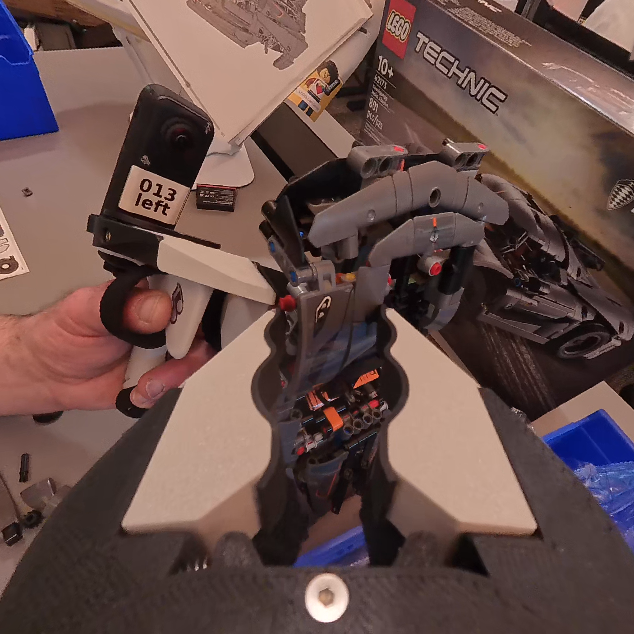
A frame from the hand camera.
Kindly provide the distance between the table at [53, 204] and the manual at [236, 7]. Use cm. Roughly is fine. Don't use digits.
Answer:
thirty-three centimetres
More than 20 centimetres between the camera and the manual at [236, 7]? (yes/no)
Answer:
yes
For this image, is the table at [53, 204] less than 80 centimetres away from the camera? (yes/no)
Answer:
yes
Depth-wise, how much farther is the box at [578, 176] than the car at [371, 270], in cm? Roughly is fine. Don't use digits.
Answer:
twelve centimetres
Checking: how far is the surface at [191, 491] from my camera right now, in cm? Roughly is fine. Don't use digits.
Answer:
seven centimetres
